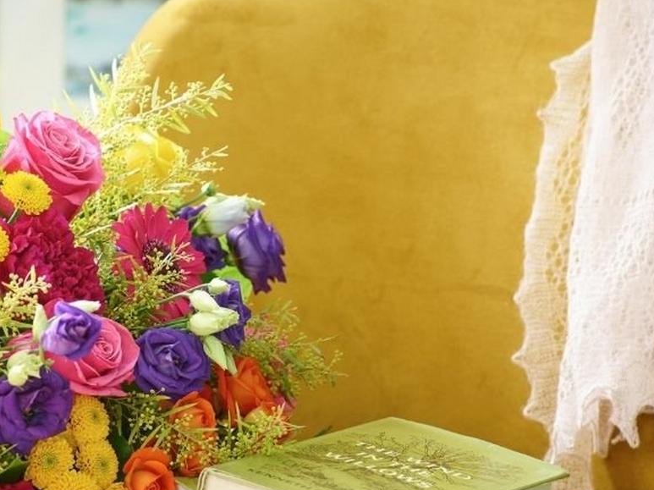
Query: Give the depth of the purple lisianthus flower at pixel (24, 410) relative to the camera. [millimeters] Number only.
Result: 979
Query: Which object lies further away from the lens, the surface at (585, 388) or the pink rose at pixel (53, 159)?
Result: surface at (585, 388)
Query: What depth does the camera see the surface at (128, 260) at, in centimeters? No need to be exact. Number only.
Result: 112
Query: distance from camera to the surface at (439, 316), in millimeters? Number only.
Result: 1426
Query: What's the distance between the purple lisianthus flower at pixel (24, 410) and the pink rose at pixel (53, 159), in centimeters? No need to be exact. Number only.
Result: 17
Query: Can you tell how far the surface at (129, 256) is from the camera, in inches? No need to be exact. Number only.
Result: 44
